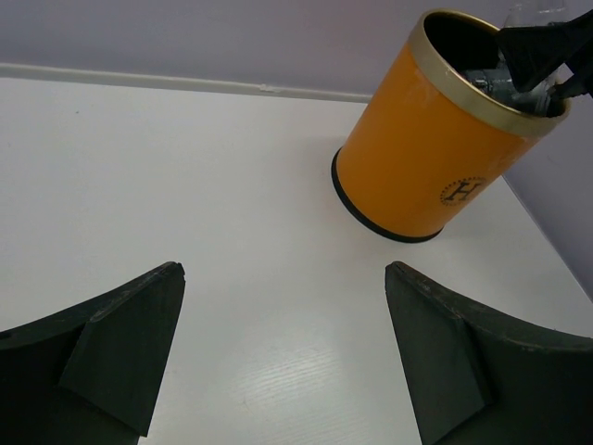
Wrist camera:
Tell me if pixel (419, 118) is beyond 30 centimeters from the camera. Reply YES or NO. YES.
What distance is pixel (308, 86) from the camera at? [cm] 74.2
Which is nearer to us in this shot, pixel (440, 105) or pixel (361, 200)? pixel (440, 105)
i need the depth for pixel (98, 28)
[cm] 53.6
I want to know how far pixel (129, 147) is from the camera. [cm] 51.2
